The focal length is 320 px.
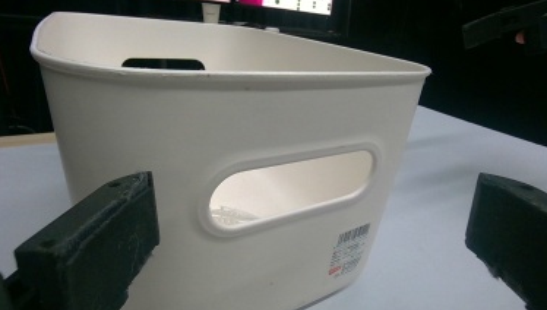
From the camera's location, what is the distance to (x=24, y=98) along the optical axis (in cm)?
137.8

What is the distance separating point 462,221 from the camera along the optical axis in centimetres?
29.8

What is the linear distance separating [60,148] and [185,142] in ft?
0.156

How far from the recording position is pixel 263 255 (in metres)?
0.152

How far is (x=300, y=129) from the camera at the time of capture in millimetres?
132

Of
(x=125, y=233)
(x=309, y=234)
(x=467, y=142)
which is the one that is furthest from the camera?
(x=467, y=142)

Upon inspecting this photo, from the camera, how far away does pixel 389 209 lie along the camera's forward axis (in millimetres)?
307

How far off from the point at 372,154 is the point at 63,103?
0.452 ft

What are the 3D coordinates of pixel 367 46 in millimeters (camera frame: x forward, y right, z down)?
(1672, 501, -577)

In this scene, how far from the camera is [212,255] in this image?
0.135m

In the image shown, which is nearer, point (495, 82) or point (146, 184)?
point (146, 184)

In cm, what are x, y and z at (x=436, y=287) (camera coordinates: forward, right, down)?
(21.7, 11.5, 9.3)

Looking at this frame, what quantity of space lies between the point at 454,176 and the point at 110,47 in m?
0.417

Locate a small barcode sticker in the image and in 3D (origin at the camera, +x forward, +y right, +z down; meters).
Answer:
(350, 250), at (0.193, 0.048, 0.059)

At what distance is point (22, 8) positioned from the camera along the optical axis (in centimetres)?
124.4

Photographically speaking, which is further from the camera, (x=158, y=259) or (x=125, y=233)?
(x=158, y=259)

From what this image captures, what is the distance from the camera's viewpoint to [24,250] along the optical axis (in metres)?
0.051

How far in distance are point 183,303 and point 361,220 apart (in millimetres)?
107
